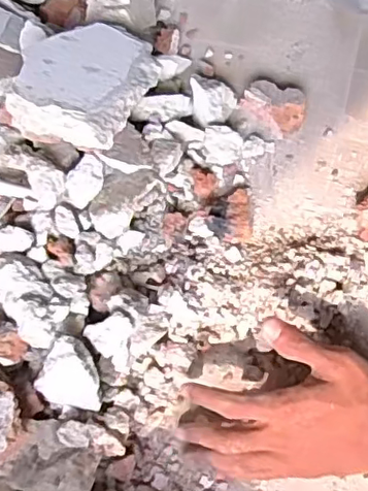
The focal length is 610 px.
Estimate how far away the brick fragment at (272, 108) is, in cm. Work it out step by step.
Endpoints: (239, 107), (306, 107)
True span ≈ 5.8 cm
Span in the image = 306 - 239 = 67 px
Depth = focal length · true span / span in the image = 610 · 5.8 / 67 = 52.8 cm
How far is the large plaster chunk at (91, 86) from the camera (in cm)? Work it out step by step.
Endpoints: (11, 82), (158, 82)
True span ≈ 10.8 cm
Span in the image = 158 - 11 = 147 px
Depth = focal length · true span / span in the image = 610 · 10.8 / 147 = 44.8 cm
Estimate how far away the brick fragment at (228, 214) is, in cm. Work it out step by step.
Endpoints: (235, 187), (235, 242)
True span ≈ 4.5 cm
Span in the image = 242 - 187 = 55 px
Depth = focal length · true span / span in the image = 610 · 4.5 / 55 = 49.9 cm
